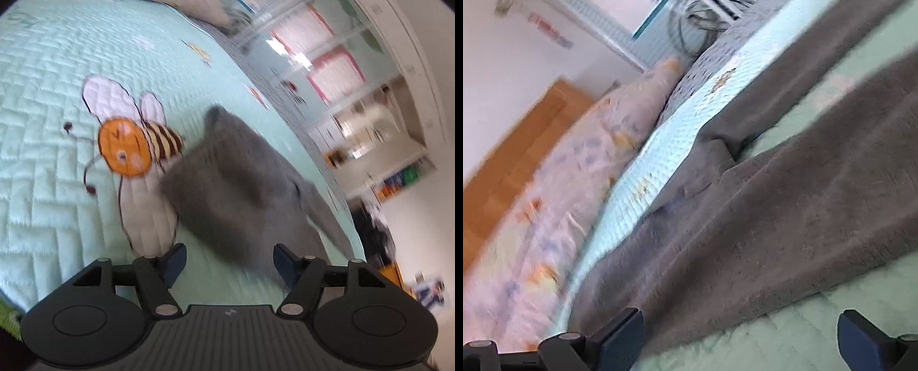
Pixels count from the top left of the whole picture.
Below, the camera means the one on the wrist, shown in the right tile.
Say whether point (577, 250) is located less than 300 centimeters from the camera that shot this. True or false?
true
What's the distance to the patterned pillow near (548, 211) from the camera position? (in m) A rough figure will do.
Maybe 1.16 meters.
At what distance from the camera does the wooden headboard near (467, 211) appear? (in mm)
1491 millimeters, roughly.
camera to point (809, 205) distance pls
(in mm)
It's roughly 253 millimeters from the lens.
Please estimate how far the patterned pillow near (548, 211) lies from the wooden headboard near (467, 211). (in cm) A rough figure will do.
roughly 59 centimeters
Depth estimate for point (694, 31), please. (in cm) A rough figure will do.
Approximately 264 centimeters.
